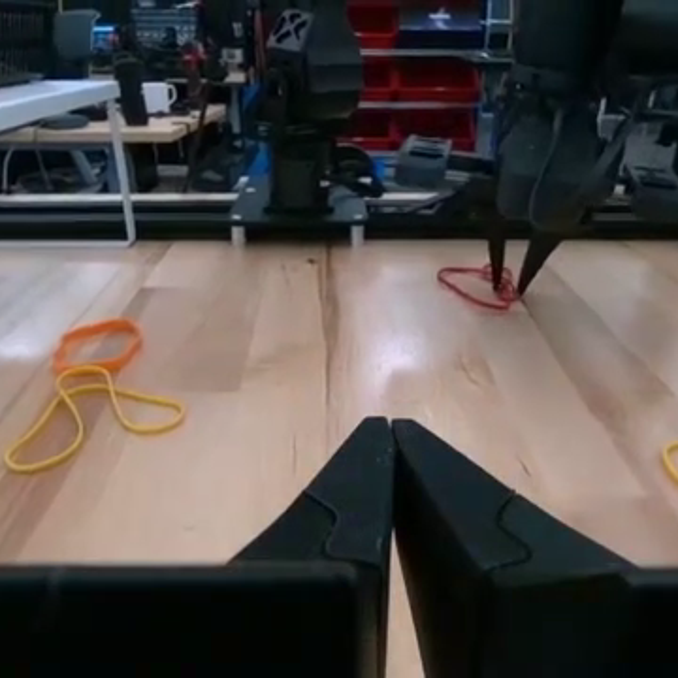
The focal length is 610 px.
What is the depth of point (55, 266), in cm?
49.8
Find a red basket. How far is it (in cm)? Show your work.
Pixel: (430, 78)
Opposite edges: (396, 80), (477, 80)
Size in the image = 477 - 396 = 81 px
True size ≈ 48.0 cm
Distance = focal length * true size / size in the image = 610 * 48.0 / 81 = 361.5 cm
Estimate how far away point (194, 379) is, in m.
0.34
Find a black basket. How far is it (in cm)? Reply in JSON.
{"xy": [23, 40], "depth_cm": 43.8}
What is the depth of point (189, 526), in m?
0.23
